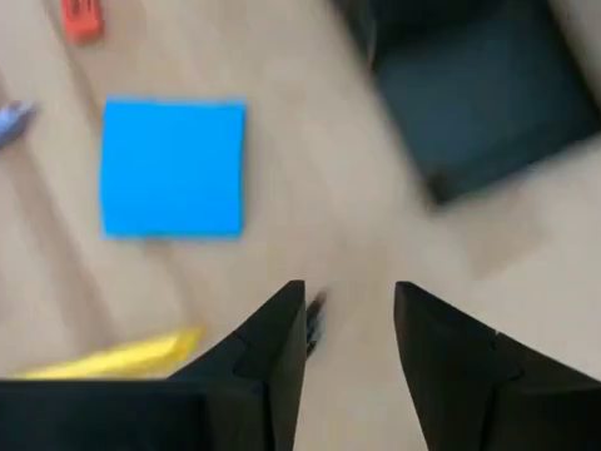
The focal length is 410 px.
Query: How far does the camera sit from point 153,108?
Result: about 21.9 cm
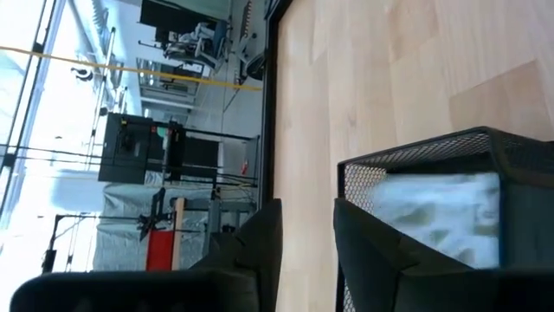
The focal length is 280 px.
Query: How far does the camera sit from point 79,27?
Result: about 389.6 cm
